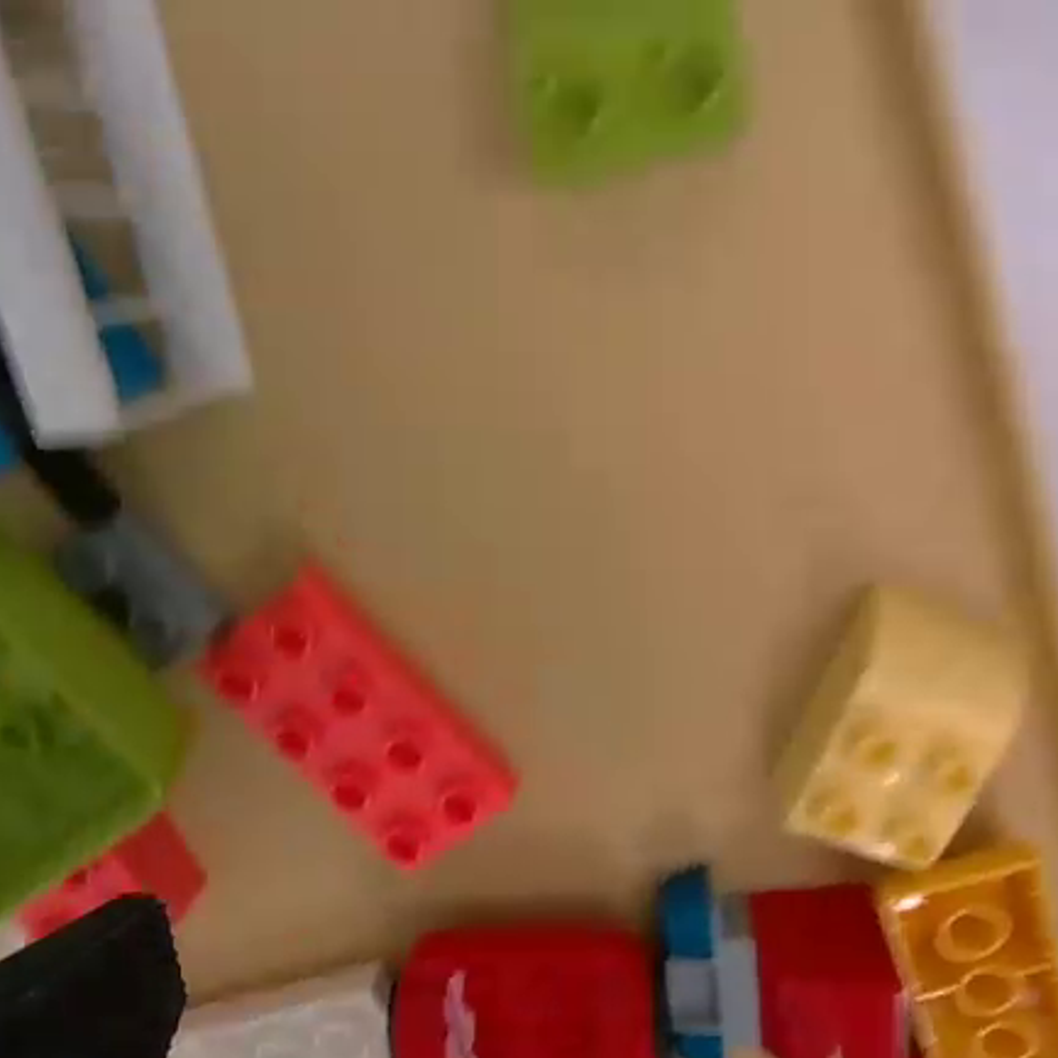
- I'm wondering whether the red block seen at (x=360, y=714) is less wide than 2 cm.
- no
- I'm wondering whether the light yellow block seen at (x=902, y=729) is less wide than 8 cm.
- yes
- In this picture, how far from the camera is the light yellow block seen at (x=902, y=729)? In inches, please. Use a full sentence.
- Seen from the camera, the light yellow block seen at (x=902, y=729) lies at a depth of 6.9 in.
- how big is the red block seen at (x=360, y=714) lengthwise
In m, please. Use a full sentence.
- In the real world, the longest dimension of the red block seen at (x=360, y=714) is about 0.063 m.
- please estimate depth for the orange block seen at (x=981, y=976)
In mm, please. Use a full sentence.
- Measured from the camera, the orange block seen at (x=981, y=976) is 201 mm away.
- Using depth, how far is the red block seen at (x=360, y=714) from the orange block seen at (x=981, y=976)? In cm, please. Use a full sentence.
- Measured in 3D, the distance from the red block seen at (x=360, y=714) to the orange block seen at (x=981, y=976) is 14.1 cm.
